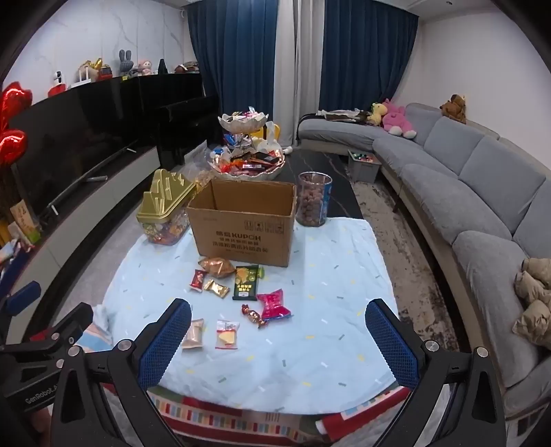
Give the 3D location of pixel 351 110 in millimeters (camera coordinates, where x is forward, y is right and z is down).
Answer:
(2126, 874, -1516)

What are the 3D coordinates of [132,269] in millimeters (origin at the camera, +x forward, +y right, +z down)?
(484, -407, 92)

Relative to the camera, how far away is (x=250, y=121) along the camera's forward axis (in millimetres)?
689

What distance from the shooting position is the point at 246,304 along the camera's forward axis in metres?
0.415

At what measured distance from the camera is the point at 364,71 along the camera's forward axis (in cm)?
195.1

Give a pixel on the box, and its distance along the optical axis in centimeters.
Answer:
(243, 225), 44.2 centimeters

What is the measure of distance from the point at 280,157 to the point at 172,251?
1.729ft

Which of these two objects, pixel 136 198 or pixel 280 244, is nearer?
pixel 280 244

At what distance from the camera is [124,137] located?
1.436 metres

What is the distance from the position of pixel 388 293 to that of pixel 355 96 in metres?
2.767

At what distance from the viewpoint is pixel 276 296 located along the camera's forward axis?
1.391 ft

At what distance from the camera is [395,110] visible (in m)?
2.000

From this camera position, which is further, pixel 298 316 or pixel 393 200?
pixel 393 200

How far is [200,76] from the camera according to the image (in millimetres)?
2167

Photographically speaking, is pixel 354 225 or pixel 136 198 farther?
pixel 136 198

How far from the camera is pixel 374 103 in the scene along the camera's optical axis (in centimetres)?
210.0

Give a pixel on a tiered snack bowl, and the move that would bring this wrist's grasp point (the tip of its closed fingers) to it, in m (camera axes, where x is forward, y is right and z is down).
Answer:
(246,161), offset (0.626, -0.121, -0.317)

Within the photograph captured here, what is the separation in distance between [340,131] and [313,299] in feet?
6.136

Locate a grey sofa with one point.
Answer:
[482, 192]
